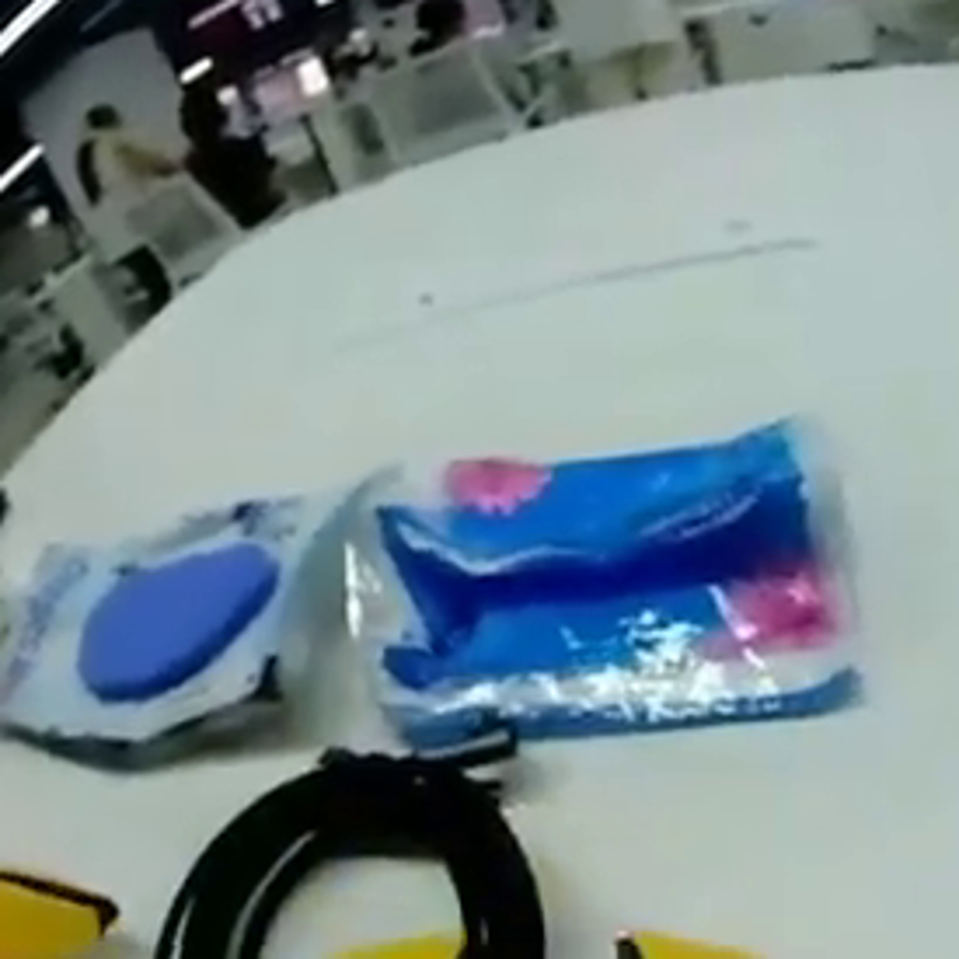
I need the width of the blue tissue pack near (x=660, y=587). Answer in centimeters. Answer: 14.1 centimetres
